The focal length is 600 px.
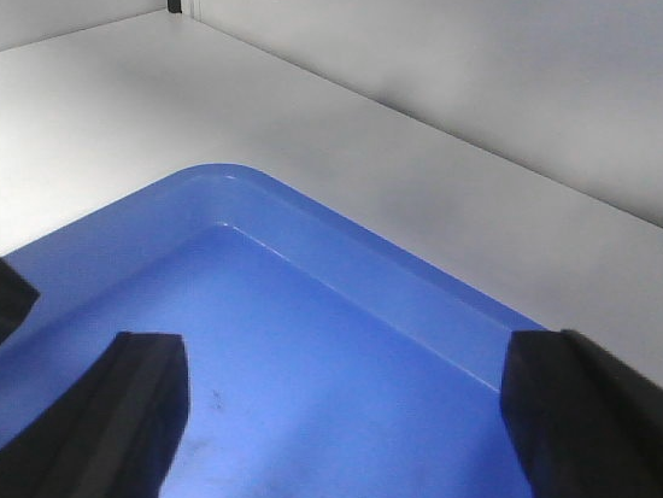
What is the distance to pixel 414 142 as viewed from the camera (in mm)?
474

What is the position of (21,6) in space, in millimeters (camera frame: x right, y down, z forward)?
(-256, -201, 493)

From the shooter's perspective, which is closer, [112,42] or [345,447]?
[345,447]

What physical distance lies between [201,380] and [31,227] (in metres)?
0.155

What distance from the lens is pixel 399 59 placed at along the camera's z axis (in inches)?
19.01

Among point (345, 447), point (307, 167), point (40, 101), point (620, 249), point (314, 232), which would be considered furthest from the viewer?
point (40, 101)

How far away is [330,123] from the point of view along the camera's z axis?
486 mm

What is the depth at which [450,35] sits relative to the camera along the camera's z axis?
44.5cm

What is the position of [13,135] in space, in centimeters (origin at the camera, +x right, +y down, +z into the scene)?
(-22.2, -8.0, 42.2)

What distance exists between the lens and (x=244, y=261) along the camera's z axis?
0.338 meters

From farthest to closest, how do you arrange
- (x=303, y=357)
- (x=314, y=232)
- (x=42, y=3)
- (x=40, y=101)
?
(x=42, y=3) > (x=40, y=101) > (x=314, y=232) > (x=303, y=357)

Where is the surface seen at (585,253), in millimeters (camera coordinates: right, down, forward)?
(164, 3, 383)

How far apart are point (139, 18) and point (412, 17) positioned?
0.308 m

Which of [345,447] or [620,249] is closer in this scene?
[345,447]

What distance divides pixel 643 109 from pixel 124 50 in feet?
1.445

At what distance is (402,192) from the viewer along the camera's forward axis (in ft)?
1.368

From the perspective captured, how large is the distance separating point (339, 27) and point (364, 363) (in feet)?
1.078

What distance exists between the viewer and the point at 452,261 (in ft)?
1.189

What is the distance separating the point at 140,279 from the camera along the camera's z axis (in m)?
0.313

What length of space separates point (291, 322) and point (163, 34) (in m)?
0.409

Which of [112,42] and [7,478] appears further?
[112,42]

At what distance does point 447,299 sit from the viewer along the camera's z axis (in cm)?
29.2

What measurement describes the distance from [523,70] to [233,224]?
0.238 meters
